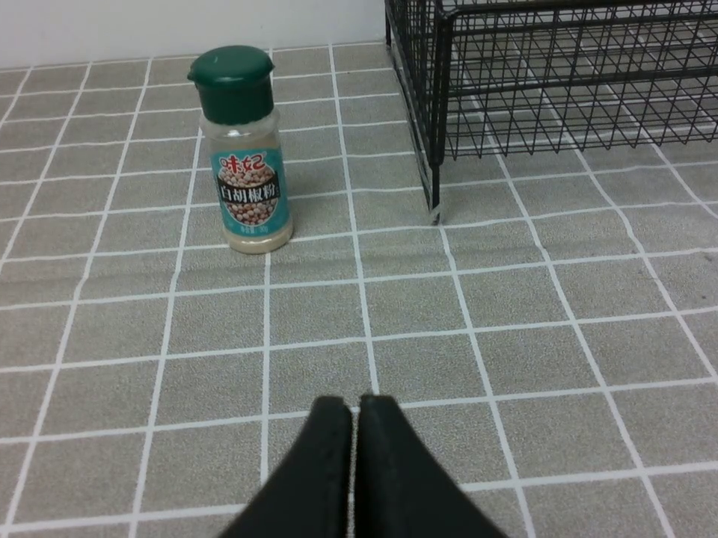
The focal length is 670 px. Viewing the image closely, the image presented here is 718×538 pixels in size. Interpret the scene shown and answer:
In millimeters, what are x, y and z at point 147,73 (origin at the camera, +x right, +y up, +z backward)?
(-171, 158, -545)

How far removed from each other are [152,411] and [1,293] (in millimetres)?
125

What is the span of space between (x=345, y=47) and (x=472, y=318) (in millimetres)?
327

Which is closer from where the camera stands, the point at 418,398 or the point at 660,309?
the point at 418,398

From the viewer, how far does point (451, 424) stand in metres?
0.29

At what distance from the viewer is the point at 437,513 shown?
7.7 centimetres

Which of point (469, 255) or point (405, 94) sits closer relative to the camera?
point (469, 255)

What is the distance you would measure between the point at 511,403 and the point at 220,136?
0.605 ft

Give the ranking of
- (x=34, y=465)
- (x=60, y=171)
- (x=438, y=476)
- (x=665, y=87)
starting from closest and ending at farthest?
1. (x=438, y=476)
2. (x=34, y=465)
3. (x=60, y=171)
4. (x=665, y=87)

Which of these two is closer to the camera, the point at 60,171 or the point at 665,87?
the point at 60,171

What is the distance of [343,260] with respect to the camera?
1.206 ft

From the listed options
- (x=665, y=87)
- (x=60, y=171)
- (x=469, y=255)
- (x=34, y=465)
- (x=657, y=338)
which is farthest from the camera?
(x=665, y=87)

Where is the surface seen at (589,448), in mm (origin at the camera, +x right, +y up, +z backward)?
(94, -73, -278)

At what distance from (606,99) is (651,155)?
2.81 inches

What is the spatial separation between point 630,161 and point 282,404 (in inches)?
11.00

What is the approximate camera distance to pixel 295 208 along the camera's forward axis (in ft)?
1.33

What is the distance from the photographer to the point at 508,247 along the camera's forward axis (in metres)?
0.37

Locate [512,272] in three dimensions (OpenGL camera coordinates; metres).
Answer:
(0.081, -0.002, -0.358)

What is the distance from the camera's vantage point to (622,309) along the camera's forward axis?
13.29 inches

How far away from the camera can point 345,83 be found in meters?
0.53

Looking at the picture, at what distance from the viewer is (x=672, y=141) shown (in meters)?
0.45

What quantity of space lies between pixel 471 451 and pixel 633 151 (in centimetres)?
26.1

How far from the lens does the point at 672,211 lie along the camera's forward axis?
39.6 centimetres
